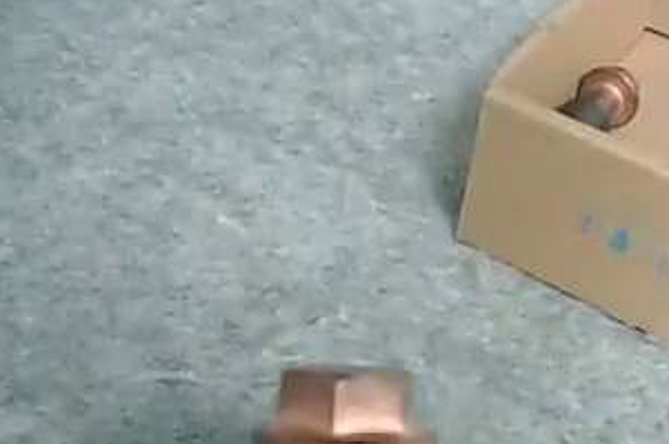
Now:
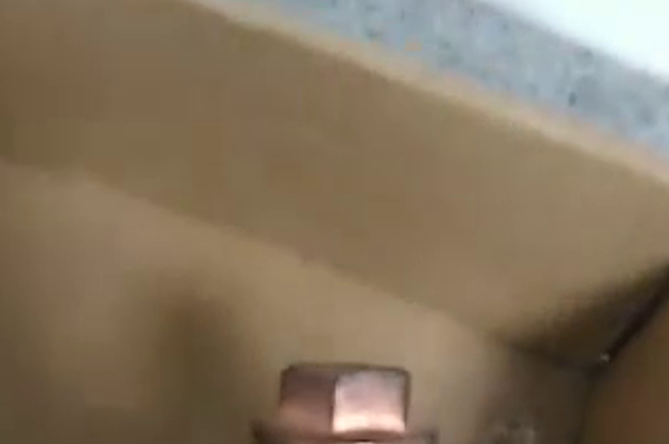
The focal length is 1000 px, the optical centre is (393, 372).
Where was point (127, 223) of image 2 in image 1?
out of view
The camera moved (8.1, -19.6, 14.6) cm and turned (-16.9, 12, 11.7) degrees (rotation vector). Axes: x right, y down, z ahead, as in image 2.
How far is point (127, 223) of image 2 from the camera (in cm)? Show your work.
In image 1: out of view, so can't triangulate
Estimated depth: about 18.1 cm
